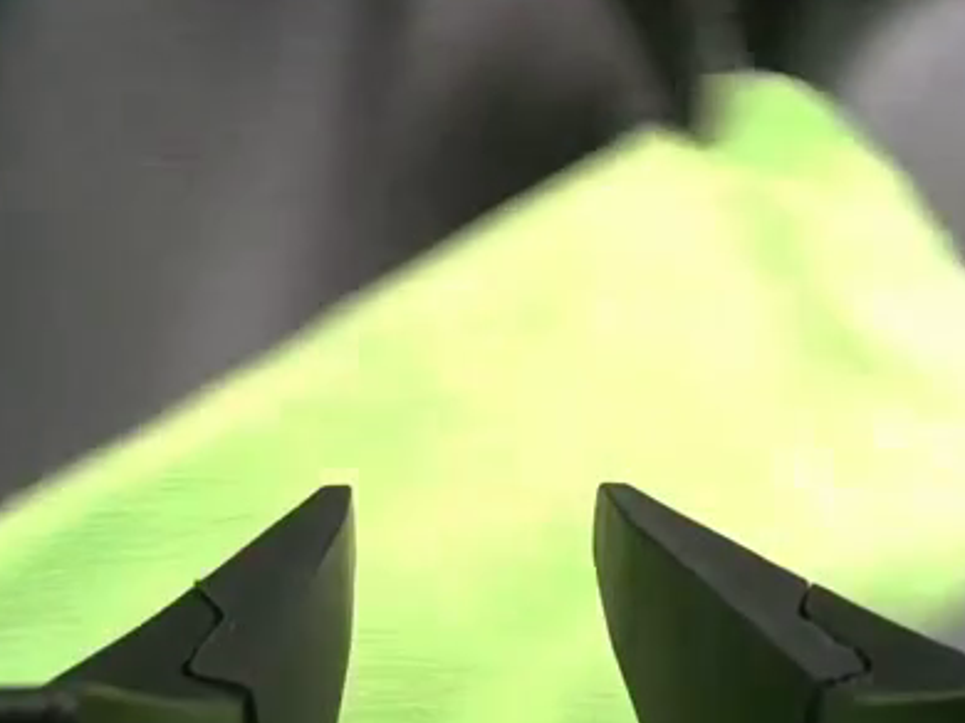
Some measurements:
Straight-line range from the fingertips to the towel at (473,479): 3.3 in.
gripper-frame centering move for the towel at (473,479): Right by 0.2 in / down by 1.2 in.
